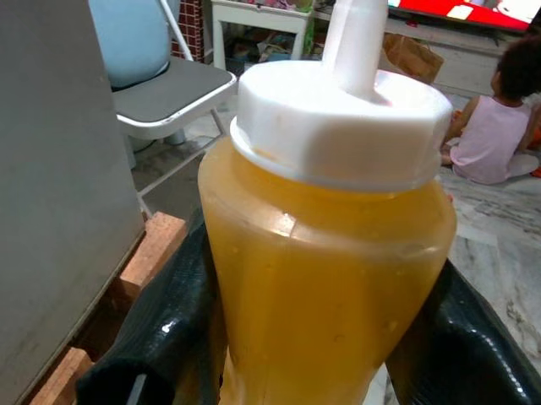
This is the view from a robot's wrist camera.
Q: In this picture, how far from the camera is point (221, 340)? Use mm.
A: 67 mm
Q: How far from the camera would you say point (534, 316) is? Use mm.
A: 972 mm
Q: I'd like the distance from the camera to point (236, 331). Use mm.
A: 65 mm
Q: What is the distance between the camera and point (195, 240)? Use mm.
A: 68 mm
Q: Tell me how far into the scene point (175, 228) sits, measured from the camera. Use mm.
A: 853 mm
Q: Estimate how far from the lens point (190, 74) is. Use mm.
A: 980 mm
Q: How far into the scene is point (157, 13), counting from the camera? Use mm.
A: 948 mm
